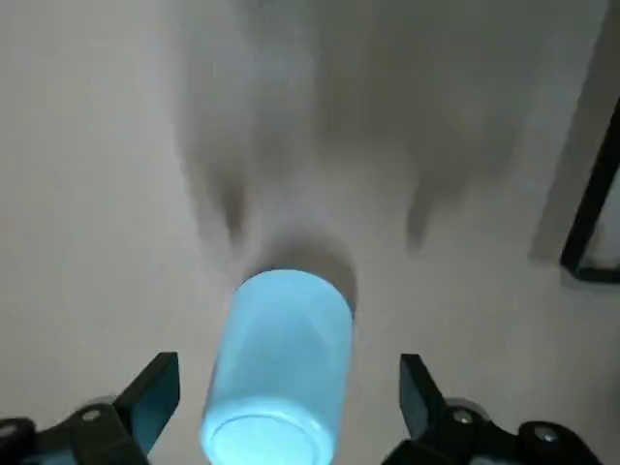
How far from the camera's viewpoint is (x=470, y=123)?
0.570ft

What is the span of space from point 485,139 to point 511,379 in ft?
0.505

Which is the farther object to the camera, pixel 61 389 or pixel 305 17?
pixel 61 389

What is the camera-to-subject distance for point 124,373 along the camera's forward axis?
0.252m

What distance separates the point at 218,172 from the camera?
0.191m

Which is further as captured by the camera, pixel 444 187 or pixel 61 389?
pixel 61 389

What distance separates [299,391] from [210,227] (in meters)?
0.102

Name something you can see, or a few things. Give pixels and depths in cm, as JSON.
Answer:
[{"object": "cup", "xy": [281, 358], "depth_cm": 15.3}]

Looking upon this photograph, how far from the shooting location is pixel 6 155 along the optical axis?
193 mm

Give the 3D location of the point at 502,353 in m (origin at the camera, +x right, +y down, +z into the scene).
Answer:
(0.116, 0.070, 0.227)

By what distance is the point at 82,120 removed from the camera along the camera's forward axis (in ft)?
0.601

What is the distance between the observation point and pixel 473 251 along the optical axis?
0.658ft

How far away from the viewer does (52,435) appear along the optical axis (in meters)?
0.097

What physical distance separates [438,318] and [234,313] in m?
0.117

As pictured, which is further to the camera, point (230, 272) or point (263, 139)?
point (230, 272)

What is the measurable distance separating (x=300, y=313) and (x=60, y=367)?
0.190 m

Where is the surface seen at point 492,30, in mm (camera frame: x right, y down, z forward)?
(77, -88, 158)

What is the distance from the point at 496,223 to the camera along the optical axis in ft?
0.633
